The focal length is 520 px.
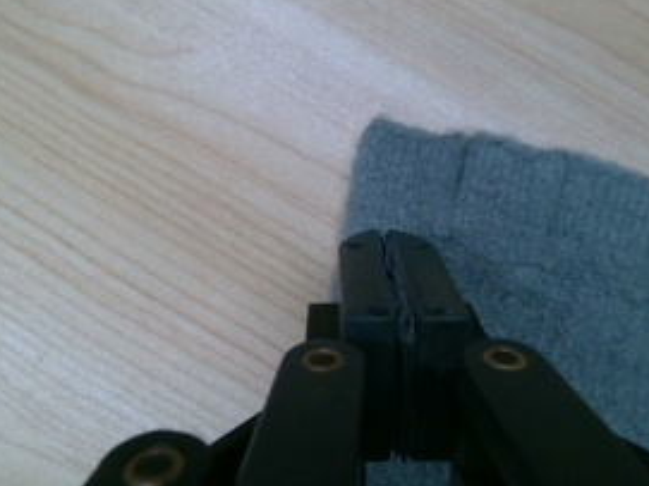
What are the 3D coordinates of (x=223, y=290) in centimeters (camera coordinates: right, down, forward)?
(-2.3, 1.1, 12.1)

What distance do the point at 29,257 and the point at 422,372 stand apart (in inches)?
3.89

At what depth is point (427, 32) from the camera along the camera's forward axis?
5.04 inches

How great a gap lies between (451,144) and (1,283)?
0.109 metres

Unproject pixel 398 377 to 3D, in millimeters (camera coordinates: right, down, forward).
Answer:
(11, 20, 79)

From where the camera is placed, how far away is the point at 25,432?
11.8cm

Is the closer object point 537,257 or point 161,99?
point 537,257

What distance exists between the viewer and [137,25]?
133mm

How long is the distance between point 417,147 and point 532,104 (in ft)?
0.104

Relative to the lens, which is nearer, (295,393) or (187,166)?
(295,393)

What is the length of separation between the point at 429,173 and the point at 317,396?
0.182 ft

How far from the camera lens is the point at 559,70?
0.125 meters

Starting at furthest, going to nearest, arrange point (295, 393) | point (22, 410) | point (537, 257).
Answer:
point (22, 410) > point (537, 257) > point (295, 393)

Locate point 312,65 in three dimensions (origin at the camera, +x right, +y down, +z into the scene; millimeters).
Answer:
(-3, -44, 128)

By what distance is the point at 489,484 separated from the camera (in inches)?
2.53

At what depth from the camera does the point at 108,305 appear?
4.80 inches

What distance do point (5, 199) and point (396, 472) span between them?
0.109 meters

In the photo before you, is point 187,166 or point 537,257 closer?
point 537,257

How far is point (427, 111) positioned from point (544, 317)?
0.056m

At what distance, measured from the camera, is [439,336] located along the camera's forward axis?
0.243 ft

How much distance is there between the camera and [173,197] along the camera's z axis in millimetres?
125

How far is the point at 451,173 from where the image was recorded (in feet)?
0.336

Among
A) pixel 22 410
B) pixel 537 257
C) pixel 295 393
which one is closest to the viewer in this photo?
pixel 295 393
